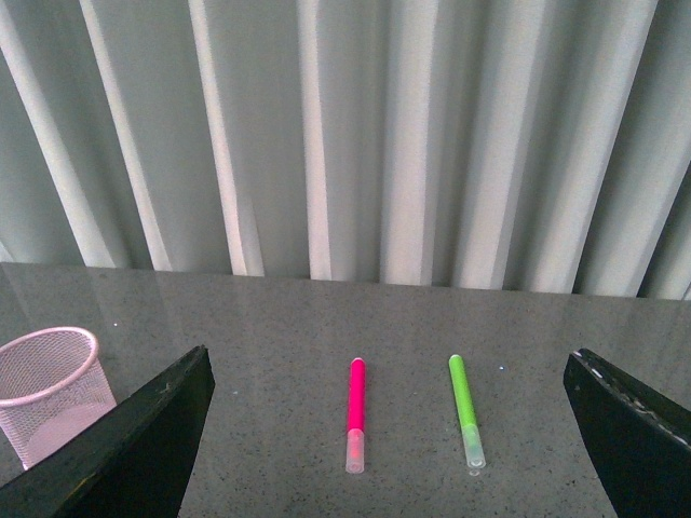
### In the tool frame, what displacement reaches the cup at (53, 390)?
left: 22.5 centimetres / down: 16.9 centimetres / forward: 15.0 centimetres

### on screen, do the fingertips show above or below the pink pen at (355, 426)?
above

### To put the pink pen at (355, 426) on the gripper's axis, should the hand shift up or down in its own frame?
down

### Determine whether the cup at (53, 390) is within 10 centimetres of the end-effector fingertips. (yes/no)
no

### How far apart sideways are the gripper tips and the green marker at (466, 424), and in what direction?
right: 10.6 centimetres

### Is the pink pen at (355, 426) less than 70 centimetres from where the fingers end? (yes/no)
yes

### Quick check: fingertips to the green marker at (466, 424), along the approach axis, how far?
about 20.0 centimetres

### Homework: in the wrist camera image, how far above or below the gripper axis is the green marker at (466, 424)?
down: 26.5 centimetres

